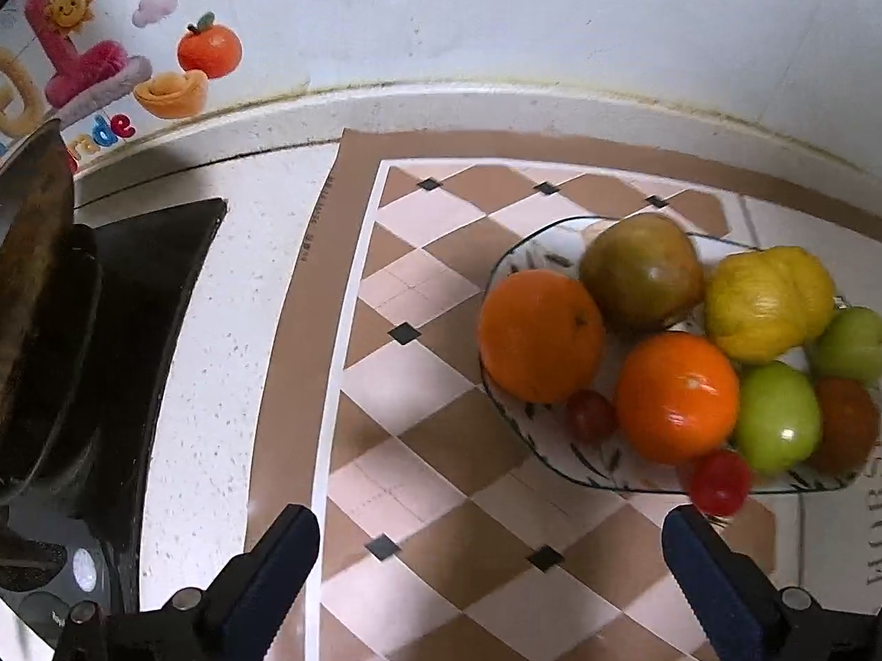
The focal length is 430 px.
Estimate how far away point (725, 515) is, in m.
0.168
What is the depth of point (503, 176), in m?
0.285
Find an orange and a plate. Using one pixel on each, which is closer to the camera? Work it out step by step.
Orange: pixel (541, 330), depth ≈ 17.8 cm
Plate: pixel (607, 466), depth ≈ 20.2 cm
Comparison: 17.8 < 20.2
Closer to the camera: orange
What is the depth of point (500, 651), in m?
0.189
